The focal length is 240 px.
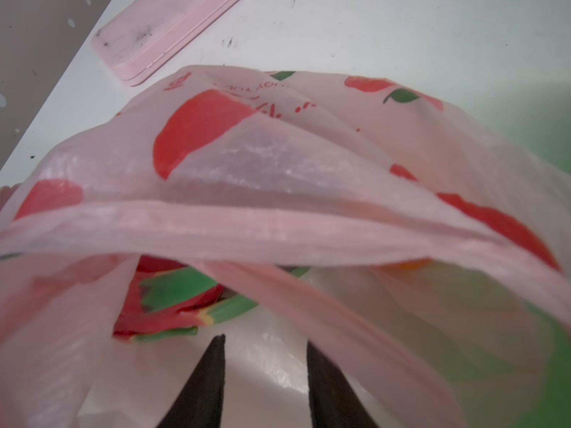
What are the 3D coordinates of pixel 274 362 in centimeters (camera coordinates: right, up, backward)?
(-0.9, -10.0, -17.5)

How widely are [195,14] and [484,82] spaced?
0.308 metres

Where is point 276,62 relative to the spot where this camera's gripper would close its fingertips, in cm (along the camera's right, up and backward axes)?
(-0.2, 20.5, -16.8)

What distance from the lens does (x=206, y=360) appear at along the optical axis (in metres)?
0.077

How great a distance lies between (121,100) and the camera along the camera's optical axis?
277 mm

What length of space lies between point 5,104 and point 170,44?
0.265m

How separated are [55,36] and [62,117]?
0.576 ft

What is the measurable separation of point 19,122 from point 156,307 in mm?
426

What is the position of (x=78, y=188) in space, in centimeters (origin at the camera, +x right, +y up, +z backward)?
(-7.9, 0.9, -8.5)

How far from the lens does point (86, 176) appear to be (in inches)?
3.39

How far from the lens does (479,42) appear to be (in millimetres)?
239

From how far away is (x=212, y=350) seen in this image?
0.267 ft

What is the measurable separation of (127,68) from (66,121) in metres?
0.110

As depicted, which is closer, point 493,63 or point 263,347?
point 263,347

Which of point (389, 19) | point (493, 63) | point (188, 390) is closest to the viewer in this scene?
point (188, 390)

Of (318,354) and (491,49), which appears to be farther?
(491,49)

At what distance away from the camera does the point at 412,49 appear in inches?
9.70

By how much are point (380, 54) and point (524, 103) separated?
0.125m

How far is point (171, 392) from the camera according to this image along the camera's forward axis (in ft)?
0.533

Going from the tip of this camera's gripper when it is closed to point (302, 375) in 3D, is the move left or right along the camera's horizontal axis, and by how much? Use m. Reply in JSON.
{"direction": "right", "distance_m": 0.020}

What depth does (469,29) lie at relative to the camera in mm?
245

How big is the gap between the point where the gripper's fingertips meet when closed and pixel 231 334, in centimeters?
10.0

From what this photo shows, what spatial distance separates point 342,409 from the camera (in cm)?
6.3

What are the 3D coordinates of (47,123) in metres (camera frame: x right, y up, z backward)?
(-0.307, 0.109, -0.282)

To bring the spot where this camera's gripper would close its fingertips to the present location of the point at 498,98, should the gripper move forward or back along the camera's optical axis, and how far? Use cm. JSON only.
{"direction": "forward", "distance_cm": 12.4}

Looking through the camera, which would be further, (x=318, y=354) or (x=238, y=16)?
(x=238, y=16)

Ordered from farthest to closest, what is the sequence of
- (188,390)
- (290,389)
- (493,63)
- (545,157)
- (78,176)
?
(493,63), (545,157), (290,389), (78,176), (188,390)
